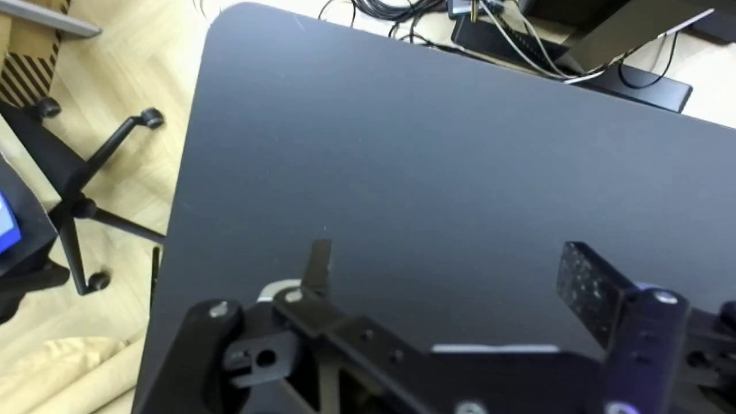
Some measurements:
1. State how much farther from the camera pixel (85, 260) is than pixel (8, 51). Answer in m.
0.209 m
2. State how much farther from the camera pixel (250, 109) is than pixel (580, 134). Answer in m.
0.067 m
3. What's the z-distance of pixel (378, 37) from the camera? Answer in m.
0.462 m
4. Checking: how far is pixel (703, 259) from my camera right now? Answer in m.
0.426 m
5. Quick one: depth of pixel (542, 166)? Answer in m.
0.444 m
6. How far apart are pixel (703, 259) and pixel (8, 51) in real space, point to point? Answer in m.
1.691 m
